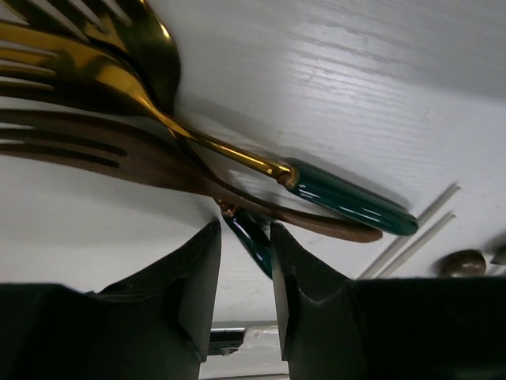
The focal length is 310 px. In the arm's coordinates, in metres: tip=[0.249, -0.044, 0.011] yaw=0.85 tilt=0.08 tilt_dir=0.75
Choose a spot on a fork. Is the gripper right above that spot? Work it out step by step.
Fork: pixel (74, 62)
Going straight down, the gripper lands at: (243, 228)
Gap right in the image: about -0.038 m
Gap up in the image: about 0.089 m
Image right, in the arm's axes = (cos(yaw), sin(yaw)) = (cos(0.85), sin(0.85)) = (0.660, 0.751)
Image up, in the arm's axes = (-sin(yaw), cos(yaw)) = (-0.751, 0.660)
Move = gap right * image right + gap up * image up = -0.038 * (0.660, 0.751) + 0.089 * (-0.751, 0.660) = (-0.092, 0.030) m
Target = tip + move = (0.249, -0.044) + (-0.092, 0.030) = (0.157, -0.014) m
Length of the move = sqrt((-0.092)^2 + 0.030^2) = 0.097 m
Lined up (within 0.02 m)? 0.097 >= 0.02, so no
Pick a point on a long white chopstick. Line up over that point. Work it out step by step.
Long white chopstick: pixel (438, 203)
Going straight down, the gripper lands at: (243, 228)
Gap right in the image: about 0.095 m
Gap up in the image: about 0.007 m
Image right, in the arm's axes = (cos(yaw), sin(yaw)) = (cos(0.85), sin(0.85)) = (0.660, 0.751)
Image up, in the arm's axes = (-sin(yaw), cos(yaw)) = (-0.751, 0.660)
Move = gap right * image right + gap up * image up = 0.095 * (0.660, 0.751) + 0.007 * (-0.751, 0.660) = (0.057, 0.076) m
Target = tip + move = (0.249, -0.044) + (0.057, 0.076) = (0.306, 0.032) m
Length of the move = sqrt(0.057^2 + 0.076^2) = 0.095 m
Lined up before the move (within 0.02 m)? 0.095 >= 0.02, so no
